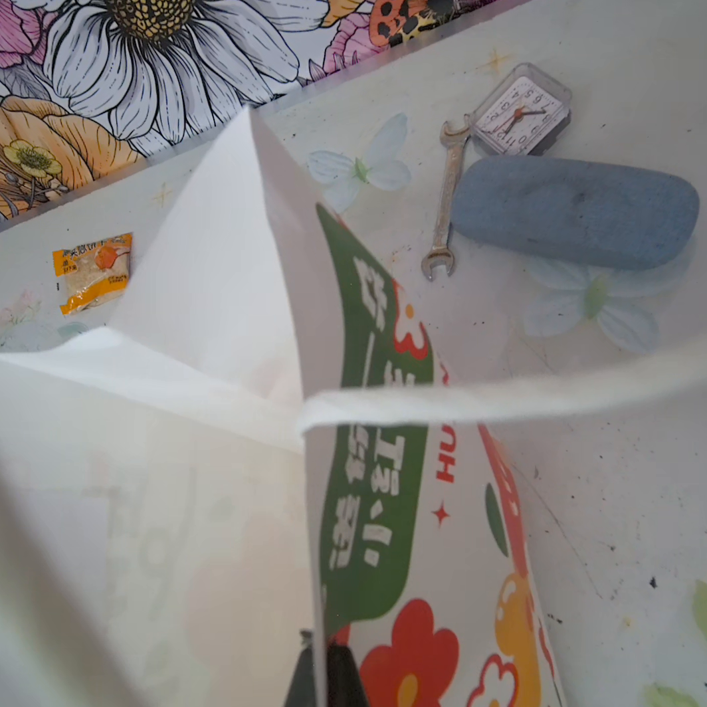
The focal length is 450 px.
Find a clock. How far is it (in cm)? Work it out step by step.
Position in the image: (521, 118)
Endpoints: (495, 89), (554, 141)
Apparent size = √((554 - 495)² + (141 - 89)²) = 79 px
Physical size ≈ 6.5 cm
Distance = focal length × physical size / apparent size = 450 × 6.5 / 79 = 37.0 cm
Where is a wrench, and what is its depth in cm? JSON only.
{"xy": [454, 137], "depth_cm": 39.8}
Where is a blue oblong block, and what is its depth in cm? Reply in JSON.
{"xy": [587, 212], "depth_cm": 30.4}
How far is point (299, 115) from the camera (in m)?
0.483
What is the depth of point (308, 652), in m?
0.083
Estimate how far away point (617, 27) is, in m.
0.370
